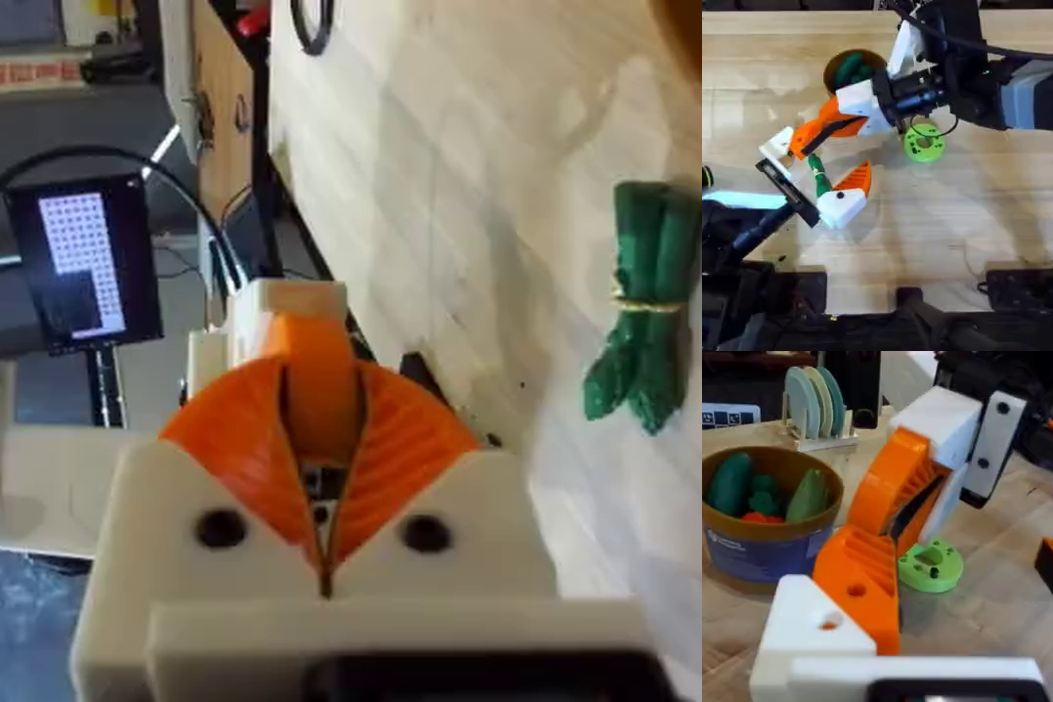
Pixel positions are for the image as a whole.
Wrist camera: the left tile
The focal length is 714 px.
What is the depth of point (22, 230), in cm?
171.2
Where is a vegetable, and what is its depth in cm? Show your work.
Position in the image: (644, 303)
Endpoints: (630, 410), (667, 181)
Apparent size = √((667 - 630)² + (410 - 181)²) = 232 px
True size ≈ 9.1 cm
Distance = focal length · true size / apparent size = 714 · 9.1 / 232 = 28.0 cm
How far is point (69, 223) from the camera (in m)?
1.74
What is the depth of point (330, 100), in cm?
62.9
